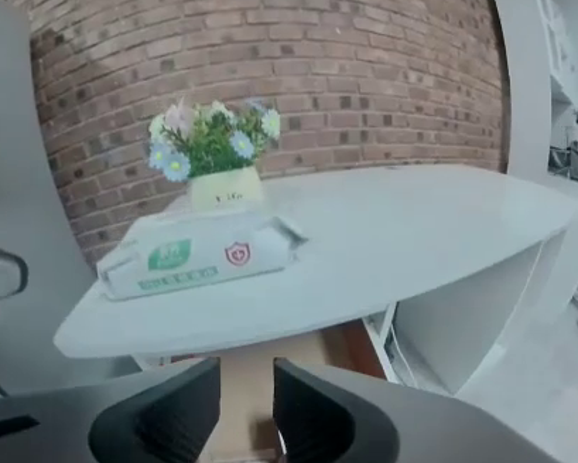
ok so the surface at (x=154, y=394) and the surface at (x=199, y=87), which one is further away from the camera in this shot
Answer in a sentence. The surface at (x=199, y=87) is the more distant one.
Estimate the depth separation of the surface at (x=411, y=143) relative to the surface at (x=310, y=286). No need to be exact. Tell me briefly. Around 638mm, I think.
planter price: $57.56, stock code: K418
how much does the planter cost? $57.56
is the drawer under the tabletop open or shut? the drawer is open.
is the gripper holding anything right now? no, its two black fingers are apart with nothing between them.
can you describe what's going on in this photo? a white table stands against a brick-patterned wall, with a white soft pack with green markings and a pot of blue and white flowers on top. below the tabletop there's an open drawer with a brown inside. two black gripper fingers show at the bottom of the view.
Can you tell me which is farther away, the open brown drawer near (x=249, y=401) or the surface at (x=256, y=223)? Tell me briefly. The open brown drawer near (x=249, y=401), by depth.
